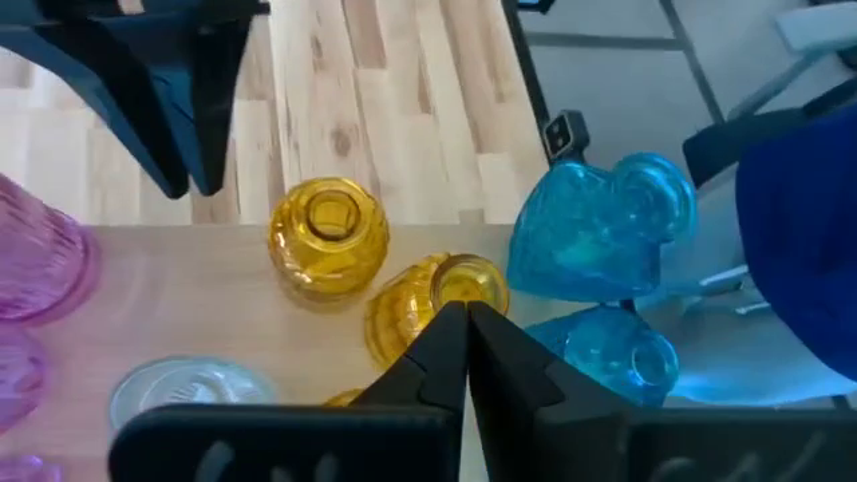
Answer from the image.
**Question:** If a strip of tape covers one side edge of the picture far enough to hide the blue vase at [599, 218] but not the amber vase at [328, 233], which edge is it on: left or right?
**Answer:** Right

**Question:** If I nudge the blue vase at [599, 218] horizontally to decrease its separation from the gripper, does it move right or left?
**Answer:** Left

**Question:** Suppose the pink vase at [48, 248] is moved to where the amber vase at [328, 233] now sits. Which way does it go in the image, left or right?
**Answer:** Right

